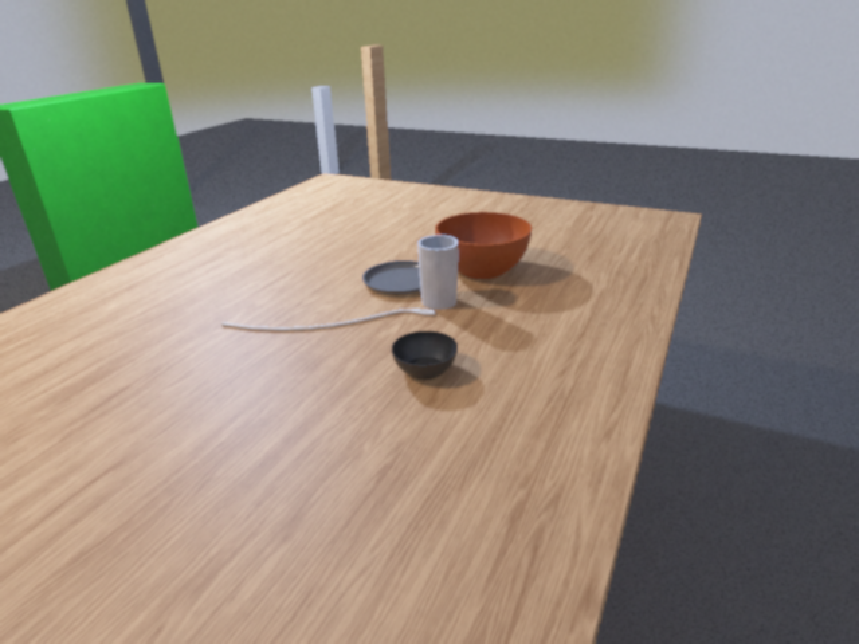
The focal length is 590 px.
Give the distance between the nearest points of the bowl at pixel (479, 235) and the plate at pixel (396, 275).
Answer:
1.1 inches
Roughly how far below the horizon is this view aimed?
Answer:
29°
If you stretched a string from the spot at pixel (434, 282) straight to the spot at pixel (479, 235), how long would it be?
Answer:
10.9 inches
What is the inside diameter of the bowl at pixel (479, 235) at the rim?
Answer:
7.3 inches
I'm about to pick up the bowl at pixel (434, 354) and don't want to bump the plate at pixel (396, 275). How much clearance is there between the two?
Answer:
7.8 inches
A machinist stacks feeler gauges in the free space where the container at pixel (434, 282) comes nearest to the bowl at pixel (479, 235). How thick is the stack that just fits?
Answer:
1.5 inches
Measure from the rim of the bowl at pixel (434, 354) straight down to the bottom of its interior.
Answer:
1.5 inches
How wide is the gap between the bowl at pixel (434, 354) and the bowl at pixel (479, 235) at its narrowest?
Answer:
9.6 inches
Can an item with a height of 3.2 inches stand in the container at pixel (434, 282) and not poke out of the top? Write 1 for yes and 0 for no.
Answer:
1
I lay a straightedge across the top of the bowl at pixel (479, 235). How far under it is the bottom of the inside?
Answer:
3.3 inches
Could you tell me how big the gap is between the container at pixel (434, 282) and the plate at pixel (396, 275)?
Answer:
0.4 inches
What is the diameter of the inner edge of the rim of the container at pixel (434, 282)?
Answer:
2.5 inches
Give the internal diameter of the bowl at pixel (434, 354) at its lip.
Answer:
3.9 inches
